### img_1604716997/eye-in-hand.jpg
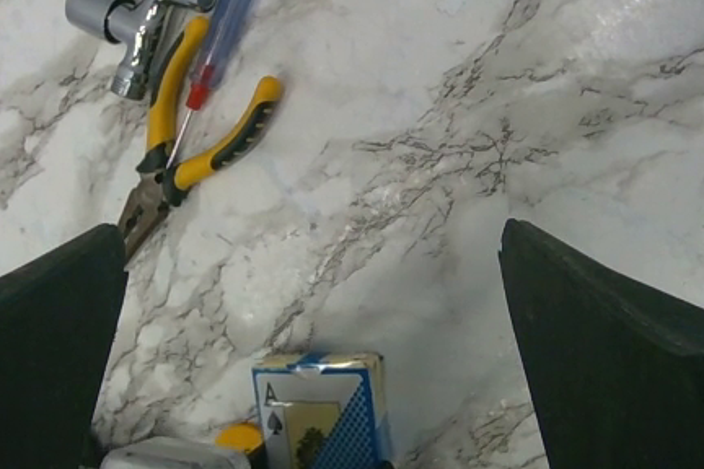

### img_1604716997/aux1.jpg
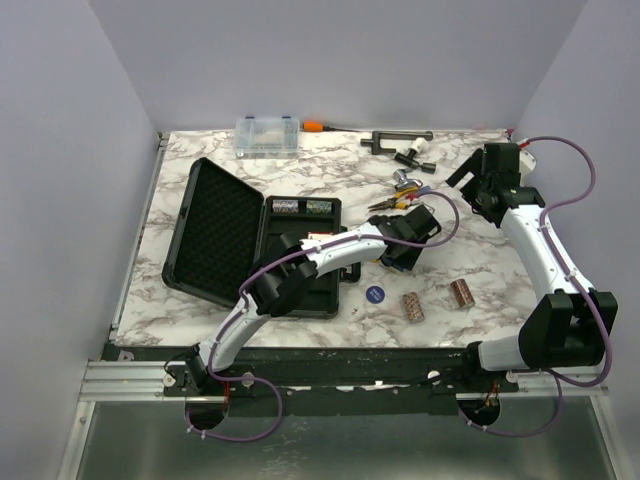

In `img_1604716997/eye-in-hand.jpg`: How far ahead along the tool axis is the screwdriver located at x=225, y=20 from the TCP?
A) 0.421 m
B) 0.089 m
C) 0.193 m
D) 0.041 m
C) 0.193 m
